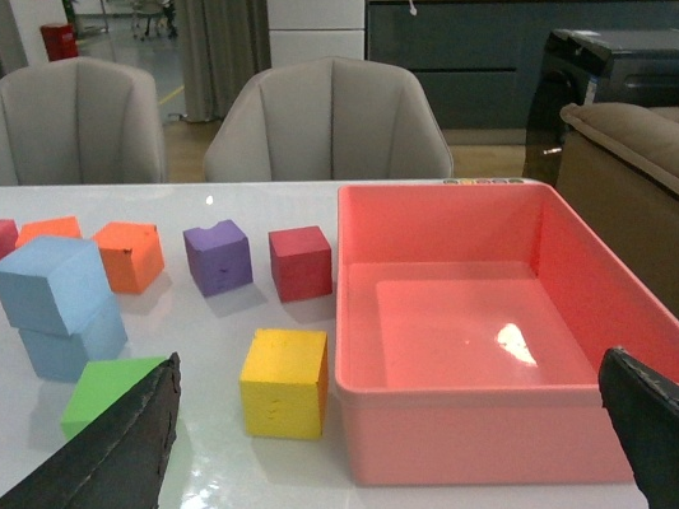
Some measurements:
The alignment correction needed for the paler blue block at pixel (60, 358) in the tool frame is 25 centimeters to the left and 24 centimeters down.
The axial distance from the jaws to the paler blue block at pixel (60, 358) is 27 centimeters.
